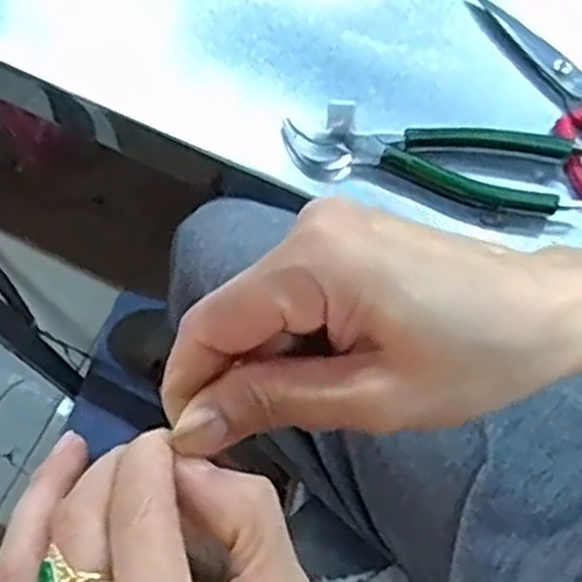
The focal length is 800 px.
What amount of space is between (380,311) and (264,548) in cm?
7.2

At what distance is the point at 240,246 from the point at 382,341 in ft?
0.969

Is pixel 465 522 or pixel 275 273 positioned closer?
pixel 275 273

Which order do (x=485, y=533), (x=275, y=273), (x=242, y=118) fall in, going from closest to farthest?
(x=275, y=273) < (x=485, y=533) < (x=242, y=118)

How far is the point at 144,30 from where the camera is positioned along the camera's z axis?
1.845 feet

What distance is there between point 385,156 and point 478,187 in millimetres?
62

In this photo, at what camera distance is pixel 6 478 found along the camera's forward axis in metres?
1.233

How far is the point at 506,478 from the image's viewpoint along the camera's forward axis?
47.2 centimetres

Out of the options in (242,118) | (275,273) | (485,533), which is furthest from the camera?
(242,118)

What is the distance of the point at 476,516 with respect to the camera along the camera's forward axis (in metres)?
0.473

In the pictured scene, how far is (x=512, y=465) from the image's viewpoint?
1.551ft

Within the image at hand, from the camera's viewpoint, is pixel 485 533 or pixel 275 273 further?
pixel 485 533

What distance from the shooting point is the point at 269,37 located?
55.9cm

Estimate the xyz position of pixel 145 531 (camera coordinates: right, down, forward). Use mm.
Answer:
(-37, 61, 202)

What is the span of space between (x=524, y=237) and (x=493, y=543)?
0.191 m

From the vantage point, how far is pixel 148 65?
0.553m

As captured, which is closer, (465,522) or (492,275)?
(492,275)

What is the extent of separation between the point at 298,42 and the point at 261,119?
6.7cm

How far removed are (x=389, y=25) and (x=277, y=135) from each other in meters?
0.118

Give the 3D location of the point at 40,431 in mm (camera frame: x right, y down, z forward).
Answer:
(-390, 219, 1238)

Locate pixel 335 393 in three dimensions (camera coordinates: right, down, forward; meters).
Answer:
(0.012, 0.028, 0.221)

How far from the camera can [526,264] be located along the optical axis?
23.0cm

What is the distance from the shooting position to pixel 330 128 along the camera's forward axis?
0.528 metres
